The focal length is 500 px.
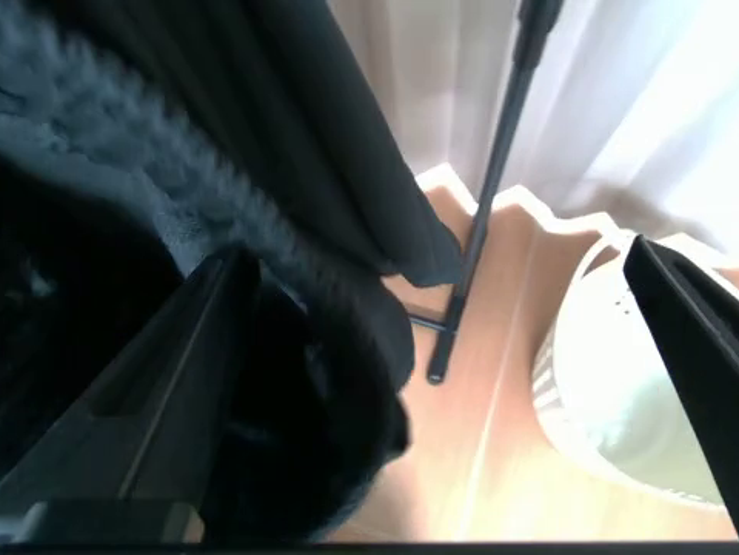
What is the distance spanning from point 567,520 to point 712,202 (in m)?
0.710

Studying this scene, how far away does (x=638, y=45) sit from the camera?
0.715m

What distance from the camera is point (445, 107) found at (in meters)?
1.013

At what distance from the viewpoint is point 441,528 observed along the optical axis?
0.996m

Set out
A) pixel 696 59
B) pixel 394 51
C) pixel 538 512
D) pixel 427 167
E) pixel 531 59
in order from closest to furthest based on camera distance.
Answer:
pixel 531 59, pixel 696 59, pixel 394 51, pixel 538 512, pixel 427 167

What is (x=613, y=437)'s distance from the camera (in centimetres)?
101.4

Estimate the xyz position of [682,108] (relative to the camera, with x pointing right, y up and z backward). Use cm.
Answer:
(52.2, 28.1, -79.2)

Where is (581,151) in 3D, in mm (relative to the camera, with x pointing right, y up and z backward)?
(427, 253, -978)

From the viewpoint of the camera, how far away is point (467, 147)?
1.110 metres

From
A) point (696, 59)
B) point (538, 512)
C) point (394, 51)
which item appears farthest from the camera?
point (538, 512)

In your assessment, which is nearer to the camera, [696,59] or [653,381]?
[696,59]

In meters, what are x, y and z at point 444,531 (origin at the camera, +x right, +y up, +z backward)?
(0.152, -0.506, -0.994)

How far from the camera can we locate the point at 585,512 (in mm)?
988

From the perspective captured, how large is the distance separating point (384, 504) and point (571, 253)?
2.337ft

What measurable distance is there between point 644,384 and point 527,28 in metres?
0.895

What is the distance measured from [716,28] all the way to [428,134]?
560 millimetres

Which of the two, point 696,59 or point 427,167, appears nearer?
point 696,59

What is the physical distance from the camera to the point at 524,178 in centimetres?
118.0

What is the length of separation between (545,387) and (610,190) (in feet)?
1.583

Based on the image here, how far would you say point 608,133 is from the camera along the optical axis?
0.891m

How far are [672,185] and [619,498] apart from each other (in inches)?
25.60

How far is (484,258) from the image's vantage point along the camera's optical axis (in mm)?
1191

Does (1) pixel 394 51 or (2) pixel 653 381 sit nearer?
(1) pixel 394 51
